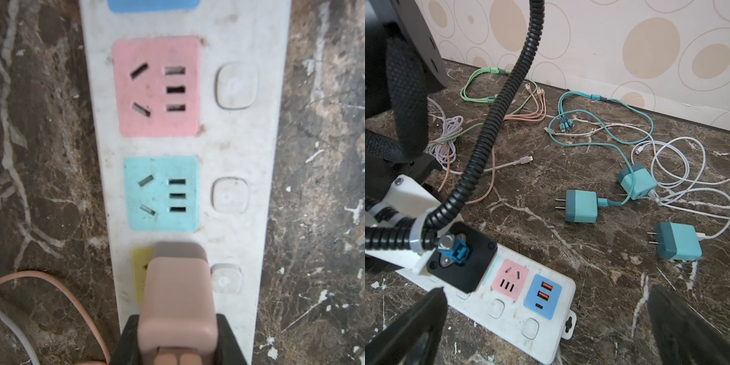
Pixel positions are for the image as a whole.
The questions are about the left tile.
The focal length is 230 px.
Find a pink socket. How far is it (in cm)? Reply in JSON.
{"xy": [155, 87], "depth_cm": 9.1}
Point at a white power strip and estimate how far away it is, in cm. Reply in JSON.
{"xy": [240, 150], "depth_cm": 9.6}
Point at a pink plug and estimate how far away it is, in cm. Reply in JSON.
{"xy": [177, 292], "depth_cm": 8.0}
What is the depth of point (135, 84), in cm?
9.2
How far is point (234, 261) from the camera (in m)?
0.113
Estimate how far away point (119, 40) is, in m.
0.087
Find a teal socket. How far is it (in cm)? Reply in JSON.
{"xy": [160, 193], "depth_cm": 10.5}
